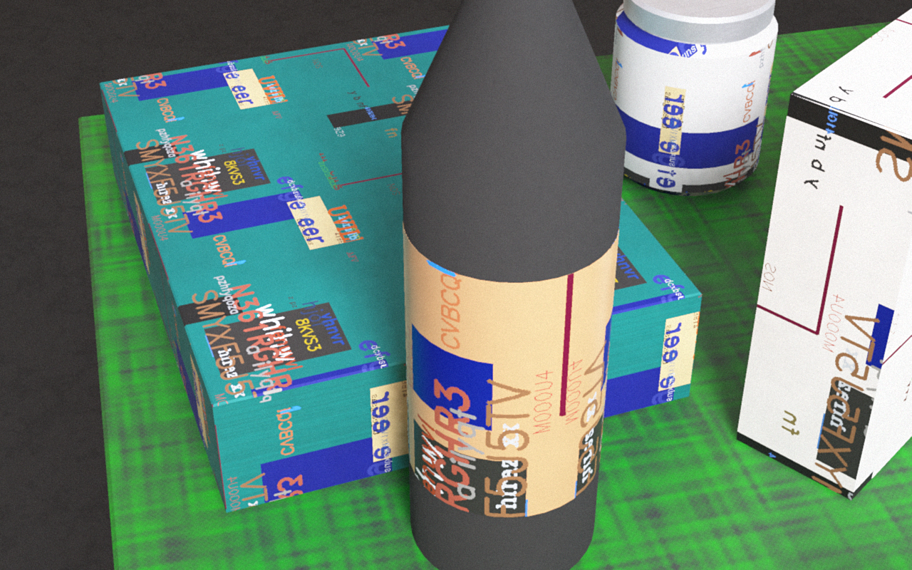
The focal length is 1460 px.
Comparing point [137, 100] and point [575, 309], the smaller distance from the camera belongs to point [575, 309].
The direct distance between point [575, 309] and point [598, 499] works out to 5.6in.
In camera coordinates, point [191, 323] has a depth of 24.1in.
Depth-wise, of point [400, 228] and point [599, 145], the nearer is point [599, 145].
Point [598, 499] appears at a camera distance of 24.1in.
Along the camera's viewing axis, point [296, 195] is 27.2in out.
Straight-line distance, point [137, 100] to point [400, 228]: 7.2in.
